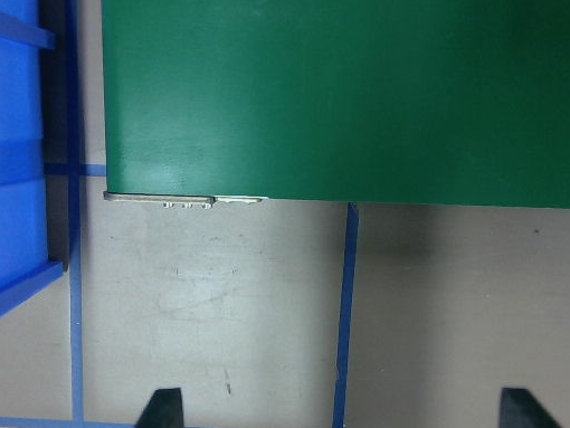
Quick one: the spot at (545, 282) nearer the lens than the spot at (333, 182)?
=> No.
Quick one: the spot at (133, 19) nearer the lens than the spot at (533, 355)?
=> Yes.
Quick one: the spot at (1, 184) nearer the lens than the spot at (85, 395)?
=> Yes.
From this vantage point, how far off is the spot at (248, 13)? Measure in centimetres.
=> ~35.5 centimeters.
